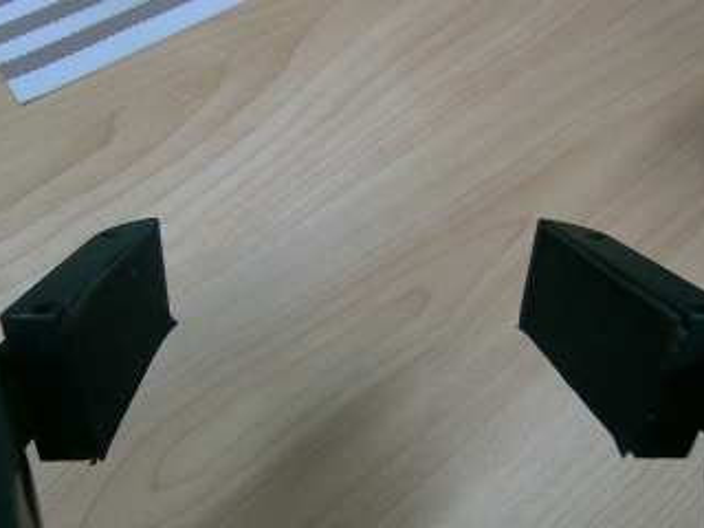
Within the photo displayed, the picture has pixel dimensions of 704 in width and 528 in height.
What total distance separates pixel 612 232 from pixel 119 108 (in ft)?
0.651

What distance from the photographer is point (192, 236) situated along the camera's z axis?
0.545 ft

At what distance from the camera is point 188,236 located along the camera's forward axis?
16.6cm

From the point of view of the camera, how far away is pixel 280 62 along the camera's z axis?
8.07 inches

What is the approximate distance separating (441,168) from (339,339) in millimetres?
81

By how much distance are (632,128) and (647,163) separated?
18 mm

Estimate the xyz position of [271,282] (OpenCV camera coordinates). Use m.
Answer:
(-0.028, 0.006, 0.162)

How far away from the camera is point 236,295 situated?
0.522ft

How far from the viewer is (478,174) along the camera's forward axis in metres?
0.191

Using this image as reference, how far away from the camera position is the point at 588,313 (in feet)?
0.292

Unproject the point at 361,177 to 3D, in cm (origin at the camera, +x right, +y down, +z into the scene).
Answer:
(0.3, -3.3, 18.5)

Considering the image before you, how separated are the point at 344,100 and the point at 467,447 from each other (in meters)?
0.140

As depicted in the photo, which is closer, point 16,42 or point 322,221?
point 322,221

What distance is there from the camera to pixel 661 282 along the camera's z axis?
0.079 metres

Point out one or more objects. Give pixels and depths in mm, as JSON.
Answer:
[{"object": "striped mat", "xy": [86, 36], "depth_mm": 200}]

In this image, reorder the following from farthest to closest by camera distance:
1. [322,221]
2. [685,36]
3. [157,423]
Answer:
[685,36] → [322,221] → [157,423]

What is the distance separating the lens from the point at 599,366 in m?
0.087

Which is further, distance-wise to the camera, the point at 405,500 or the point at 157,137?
the point at 157,137
